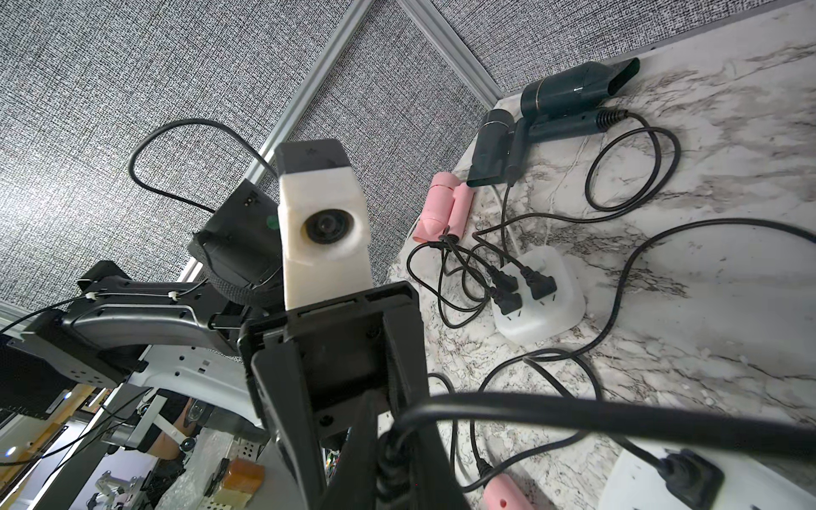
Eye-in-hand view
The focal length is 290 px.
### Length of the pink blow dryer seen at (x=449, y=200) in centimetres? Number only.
14.3

